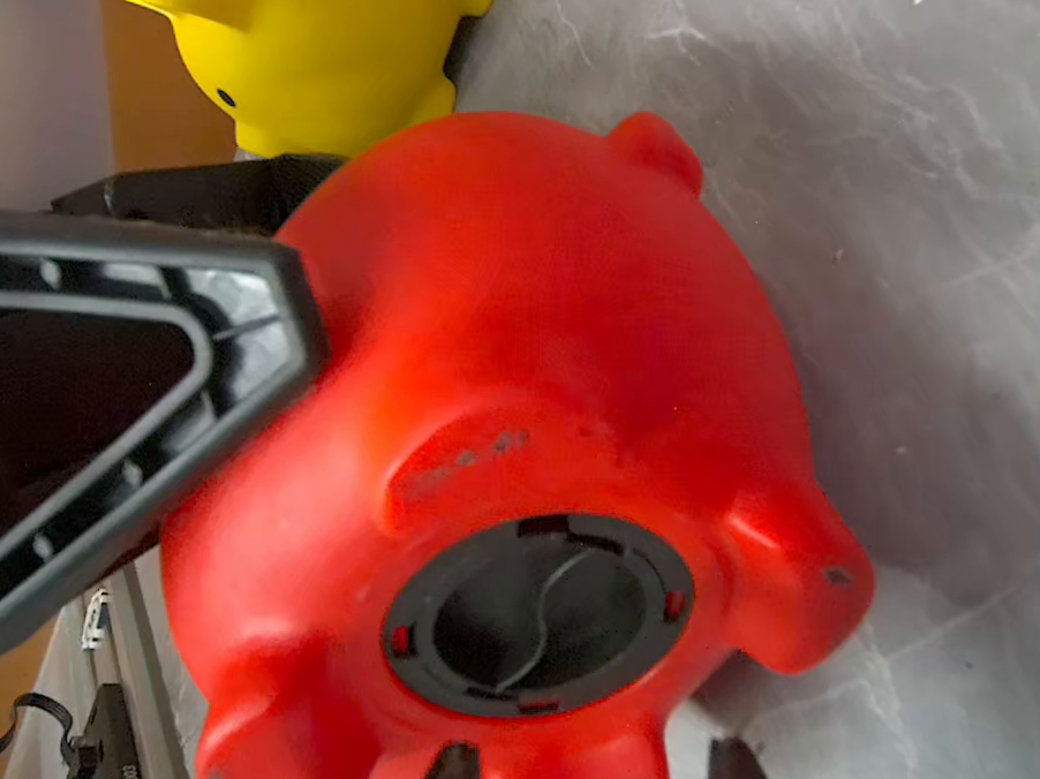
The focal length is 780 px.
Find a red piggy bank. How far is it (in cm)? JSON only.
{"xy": [529, 514], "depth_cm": 9.6}
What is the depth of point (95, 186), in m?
0.158
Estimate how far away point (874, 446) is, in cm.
14.5
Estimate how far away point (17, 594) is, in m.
0.100
